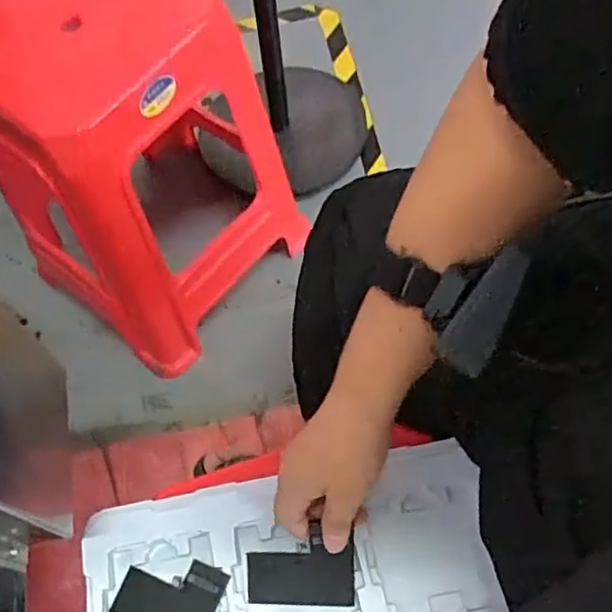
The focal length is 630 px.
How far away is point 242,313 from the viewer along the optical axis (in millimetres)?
1179

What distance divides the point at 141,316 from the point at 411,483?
663mm

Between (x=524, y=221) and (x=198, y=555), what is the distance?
0.328 meters

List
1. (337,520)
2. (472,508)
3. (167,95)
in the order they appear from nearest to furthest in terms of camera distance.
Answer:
1. (337,520)
2. (472,508)
3. (167,95)

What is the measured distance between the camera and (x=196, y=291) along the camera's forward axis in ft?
3.486

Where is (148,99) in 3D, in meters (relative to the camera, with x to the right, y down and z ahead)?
(-0.198, -0.248, 0.797)

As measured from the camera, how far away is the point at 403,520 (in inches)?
18.42

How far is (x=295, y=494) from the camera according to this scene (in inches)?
16.66

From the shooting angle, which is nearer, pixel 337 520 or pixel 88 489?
pixel 337 520

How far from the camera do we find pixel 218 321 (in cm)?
117.1

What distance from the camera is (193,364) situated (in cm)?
113.2

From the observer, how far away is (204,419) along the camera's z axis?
1.079 meters

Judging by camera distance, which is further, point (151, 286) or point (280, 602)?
point (151, 286)

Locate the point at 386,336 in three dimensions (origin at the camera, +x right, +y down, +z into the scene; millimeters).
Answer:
(46, 20, 383)

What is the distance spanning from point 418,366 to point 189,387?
0.797 meters

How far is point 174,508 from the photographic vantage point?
473 mm

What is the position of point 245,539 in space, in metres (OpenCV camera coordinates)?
(-0.048, 0.182, 0.464)

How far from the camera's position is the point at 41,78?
0.924 meters

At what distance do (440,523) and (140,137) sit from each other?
0.608m

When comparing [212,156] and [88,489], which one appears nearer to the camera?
[88,489]

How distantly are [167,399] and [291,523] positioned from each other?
2.311 ft

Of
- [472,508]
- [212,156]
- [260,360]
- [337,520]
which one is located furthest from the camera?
[212,156]

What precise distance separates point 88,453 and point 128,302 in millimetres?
267
